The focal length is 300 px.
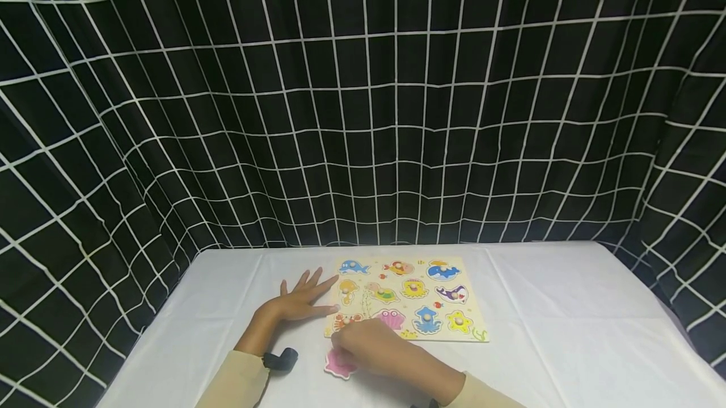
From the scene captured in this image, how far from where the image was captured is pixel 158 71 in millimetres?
530

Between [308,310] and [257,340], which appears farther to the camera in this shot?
[308,310]

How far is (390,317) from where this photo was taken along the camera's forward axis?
57.5cm

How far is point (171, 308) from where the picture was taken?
0.631m

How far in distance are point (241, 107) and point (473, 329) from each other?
0.627m

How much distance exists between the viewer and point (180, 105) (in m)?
0.565

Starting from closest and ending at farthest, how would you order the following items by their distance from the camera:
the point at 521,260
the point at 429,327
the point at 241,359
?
the point at 241,359
the point at 429,327
the point at 521,260

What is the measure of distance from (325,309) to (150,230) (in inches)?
15.20

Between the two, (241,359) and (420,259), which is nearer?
(241,359)

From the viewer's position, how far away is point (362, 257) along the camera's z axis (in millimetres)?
715

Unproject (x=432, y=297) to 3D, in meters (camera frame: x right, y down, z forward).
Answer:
(0.173, 0.207, 0.599)

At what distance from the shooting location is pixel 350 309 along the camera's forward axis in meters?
0.594

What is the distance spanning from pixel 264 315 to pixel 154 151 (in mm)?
448

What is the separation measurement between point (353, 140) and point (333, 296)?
0.359m

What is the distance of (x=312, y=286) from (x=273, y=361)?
182 mm

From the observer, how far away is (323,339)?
1.782ft

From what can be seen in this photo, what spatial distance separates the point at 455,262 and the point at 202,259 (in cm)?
62.5

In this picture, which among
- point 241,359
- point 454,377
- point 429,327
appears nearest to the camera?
point 454,377

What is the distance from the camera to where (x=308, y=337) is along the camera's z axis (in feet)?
1.800

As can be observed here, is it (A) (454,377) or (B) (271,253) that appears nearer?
(A) (454,377)

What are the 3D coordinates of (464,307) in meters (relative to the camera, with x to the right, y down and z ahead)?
(0.228, 0.219, 0.573)

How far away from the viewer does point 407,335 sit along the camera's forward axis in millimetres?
536

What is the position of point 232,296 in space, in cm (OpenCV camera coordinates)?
(-25.0, 22.1, 64.8)
